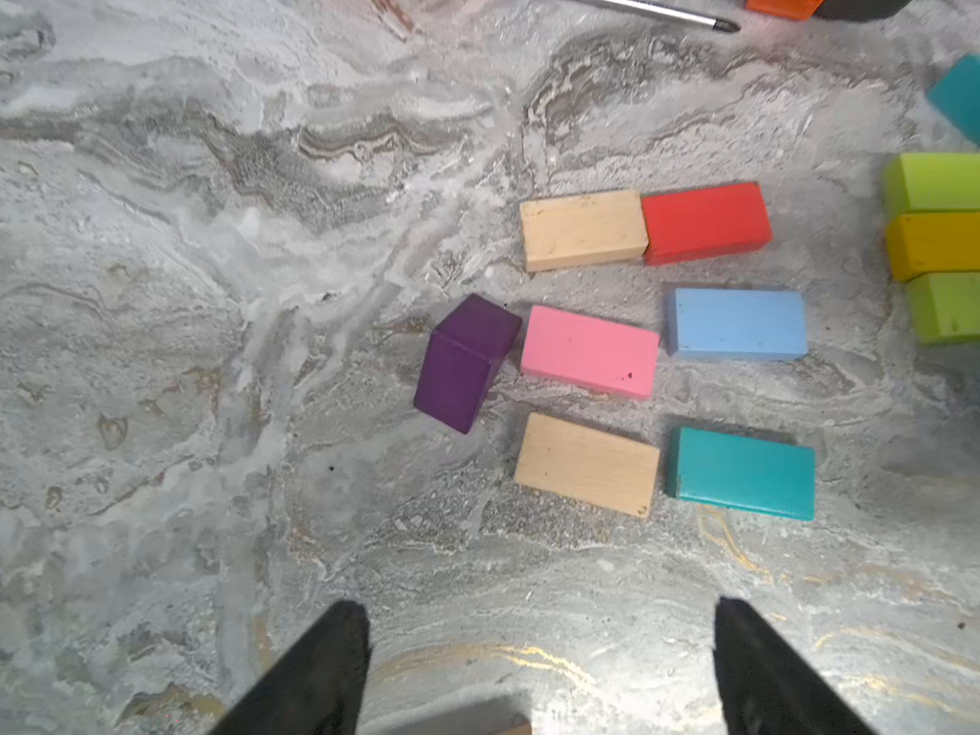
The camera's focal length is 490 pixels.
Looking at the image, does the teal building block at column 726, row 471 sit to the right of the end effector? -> yes
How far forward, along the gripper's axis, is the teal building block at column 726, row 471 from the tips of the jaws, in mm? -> about 105 millimetres
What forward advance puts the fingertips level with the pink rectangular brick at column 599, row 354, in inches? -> about 5.4 inches
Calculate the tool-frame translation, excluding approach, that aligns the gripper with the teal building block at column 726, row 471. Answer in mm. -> 79 millimetres right / 51 millimetres down
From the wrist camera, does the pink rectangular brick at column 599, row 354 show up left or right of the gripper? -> right
